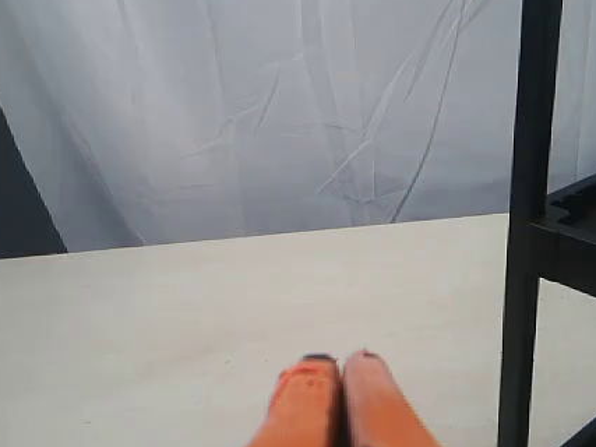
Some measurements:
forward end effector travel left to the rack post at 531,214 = 16.3 cm
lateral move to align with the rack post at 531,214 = 7.9 cm to the right
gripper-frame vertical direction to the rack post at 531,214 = down
